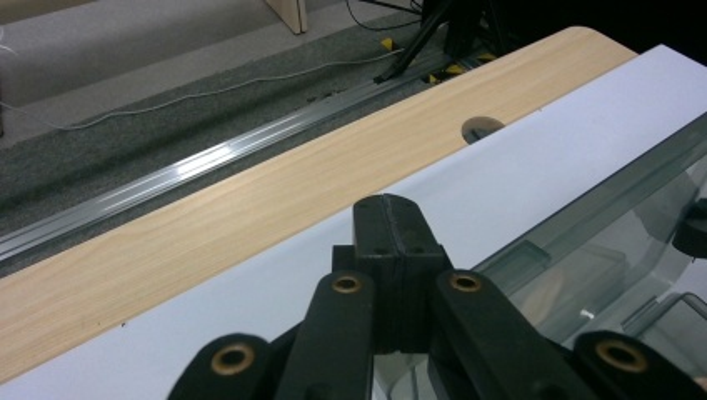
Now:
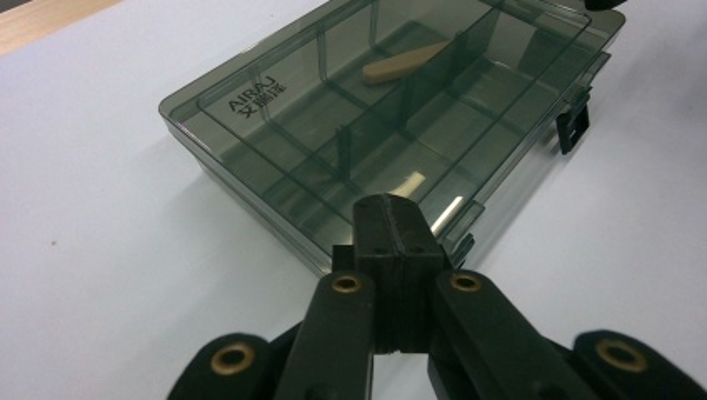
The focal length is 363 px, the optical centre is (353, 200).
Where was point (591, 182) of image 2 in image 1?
out of view
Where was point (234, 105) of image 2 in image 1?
out of view
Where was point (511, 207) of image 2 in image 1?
out of view
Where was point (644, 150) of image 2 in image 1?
out of view
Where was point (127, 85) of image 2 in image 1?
hidden
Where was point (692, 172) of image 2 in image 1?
out of view
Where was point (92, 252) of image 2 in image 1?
out of view
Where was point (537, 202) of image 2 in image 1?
out of view
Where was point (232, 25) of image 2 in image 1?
hidden
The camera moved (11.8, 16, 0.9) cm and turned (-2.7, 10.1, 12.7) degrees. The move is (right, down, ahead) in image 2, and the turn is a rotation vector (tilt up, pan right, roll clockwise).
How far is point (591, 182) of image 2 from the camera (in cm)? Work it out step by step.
Same point in image 1: out of view, so can't triangulate
Depth by eye ~ 20.2 cm
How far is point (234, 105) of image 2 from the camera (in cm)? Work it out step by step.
Same point in image 1: out of view, so can't triangulate
Depth by eye ~ 19.1 cm
